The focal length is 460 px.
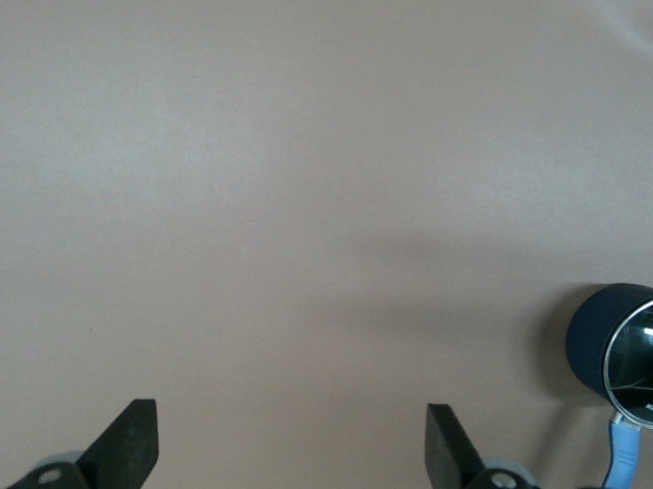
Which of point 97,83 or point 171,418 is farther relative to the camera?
point 171,418

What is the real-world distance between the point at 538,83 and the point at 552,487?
22.24 inches

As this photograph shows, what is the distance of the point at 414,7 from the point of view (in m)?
0.568

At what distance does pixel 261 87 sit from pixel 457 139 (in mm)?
256

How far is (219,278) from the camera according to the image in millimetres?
587

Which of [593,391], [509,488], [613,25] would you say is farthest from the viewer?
[593,391]

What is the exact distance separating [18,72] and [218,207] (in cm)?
28.6

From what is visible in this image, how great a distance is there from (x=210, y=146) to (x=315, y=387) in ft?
1.124

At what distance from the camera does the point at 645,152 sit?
0.606 m

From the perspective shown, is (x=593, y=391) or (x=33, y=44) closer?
(x=33, y=44)

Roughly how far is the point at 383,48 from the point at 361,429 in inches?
19.72

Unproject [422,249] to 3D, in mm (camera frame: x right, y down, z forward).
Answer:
(126, 6, 601)

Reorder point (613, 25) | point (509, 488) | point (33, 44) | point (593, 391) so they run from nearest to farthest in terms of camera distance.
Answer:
point (509, 488), point (33, 44), point (613, 25), point (593, 391)

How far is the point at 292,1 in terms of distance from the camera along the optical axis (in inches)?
21.96

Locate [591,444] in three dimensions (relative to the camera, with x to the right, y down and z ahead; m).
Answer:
(0.380, 0.288, 0.648)

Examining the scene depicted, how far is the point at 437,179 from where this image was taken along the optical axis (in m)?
0.592

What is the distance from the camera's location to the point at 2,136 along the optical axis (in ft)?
1.810

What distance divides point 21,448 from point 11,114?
17.11 inches

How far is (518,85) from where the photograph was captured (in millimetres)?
586

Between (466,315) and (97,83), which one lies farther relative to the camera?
(466,315)

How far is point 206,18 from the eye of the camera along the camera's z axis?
0.553 meters

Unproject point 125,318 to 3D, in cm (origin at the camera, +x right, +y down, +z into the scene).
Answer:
(-26.1, 9.7, 58.6)

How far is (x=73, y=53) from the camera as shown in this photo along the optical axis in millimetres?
547
